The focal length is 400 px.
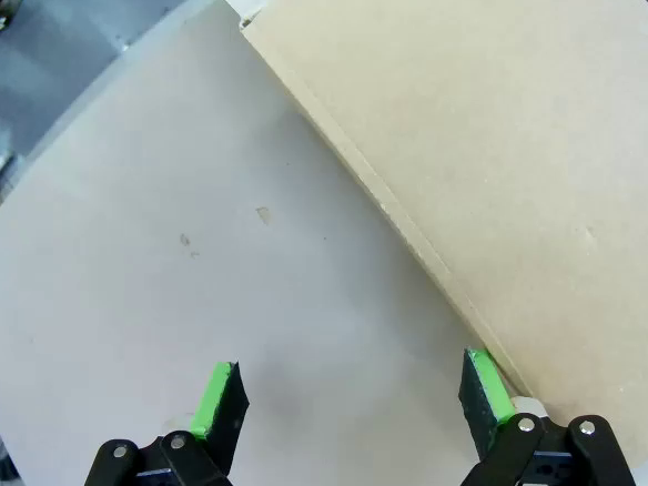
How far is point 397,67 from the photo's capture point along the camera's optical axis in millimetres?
139

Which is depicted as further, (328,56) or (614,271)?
(328,56)

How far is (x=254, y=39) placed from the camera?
161 millimetres

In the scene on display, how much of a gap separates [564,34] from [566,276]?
0.090 metres

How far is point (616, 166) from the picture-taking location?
0.377 feet

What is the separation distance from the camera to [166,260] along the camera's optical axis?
26.7 cm

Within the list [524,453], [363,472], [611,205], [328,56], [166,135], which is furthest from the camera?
[166,135]

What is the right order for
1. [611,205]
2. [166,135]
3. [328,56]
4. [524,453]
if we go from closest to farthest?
[524,453] < [611,205] < [328,56] < [166,135]

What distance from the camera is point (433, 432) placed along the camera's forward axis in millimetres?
223

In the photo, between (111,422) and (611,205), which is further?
(111,422)

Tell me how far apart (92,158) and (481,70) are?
0.299 m

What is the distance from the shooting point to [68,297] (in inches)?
11.04

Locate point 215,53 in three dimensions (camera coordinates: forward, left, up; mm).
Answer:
(283, 85, 149)

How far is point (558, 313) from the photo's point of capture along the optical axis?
12.5cm

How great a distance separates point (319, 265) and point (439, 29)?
0.513ft

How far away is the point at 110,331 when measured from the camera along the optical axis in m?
0.269

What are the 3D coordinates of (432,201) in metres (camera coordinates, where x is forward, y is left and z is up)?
(0.138, -0.038, 0.015)

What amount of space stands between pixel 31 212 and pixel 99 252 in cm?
10.3

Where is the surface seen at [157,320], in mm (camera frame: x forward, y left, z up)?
(263, 118, -54)

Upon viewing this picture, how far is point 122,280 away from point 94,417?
0.117 meters

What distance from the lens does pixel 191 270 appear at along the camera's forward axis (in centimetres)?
26.3

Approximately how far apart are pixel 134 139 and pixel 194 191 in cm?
7.6

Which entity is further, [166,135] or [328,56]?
[166,135]
